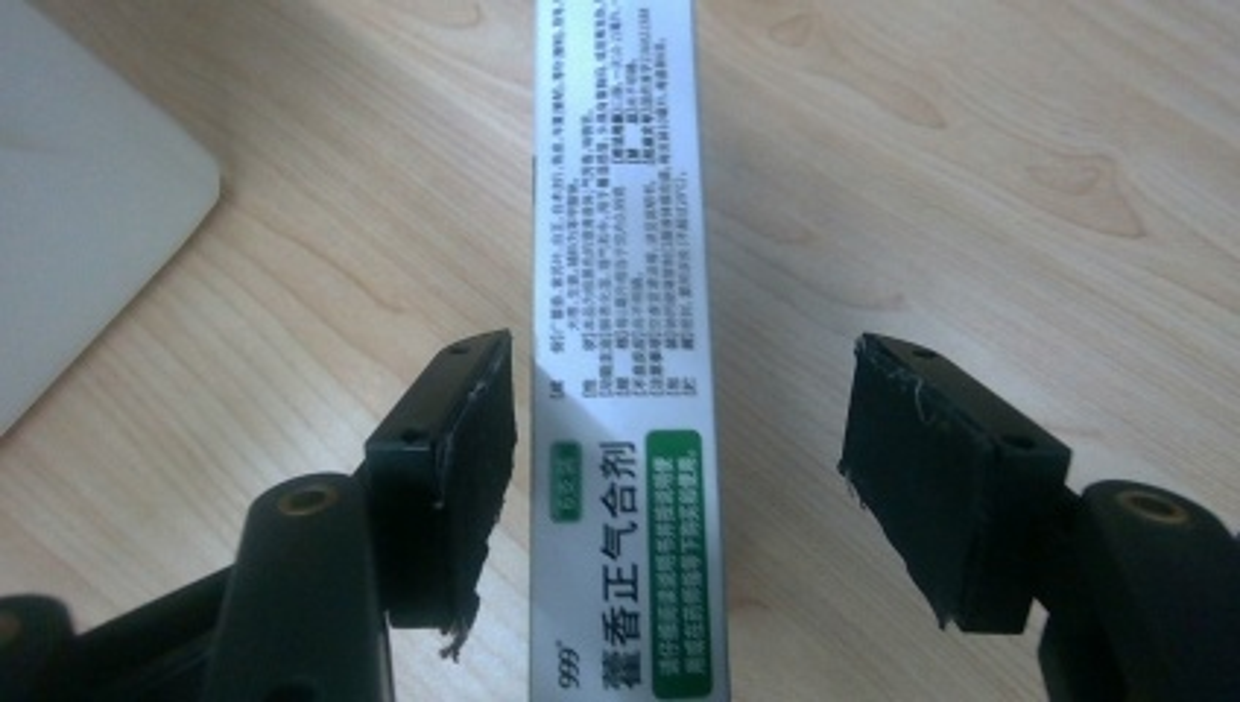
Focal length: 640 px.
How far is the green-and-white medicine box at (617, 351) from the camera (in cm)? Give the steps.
True span ~ 2.6 cm
Edges: (533, 351), (709, 351)
Apparent span = 709 - 533 = 176 px
Distance from the camera = focal length * true span / apparent span = 640 * 2.6 / 176 = 9.5 cm
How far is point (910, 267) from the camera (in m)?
0.188
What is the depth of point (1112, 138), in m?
0.194
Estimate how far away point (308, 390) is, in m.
0.186
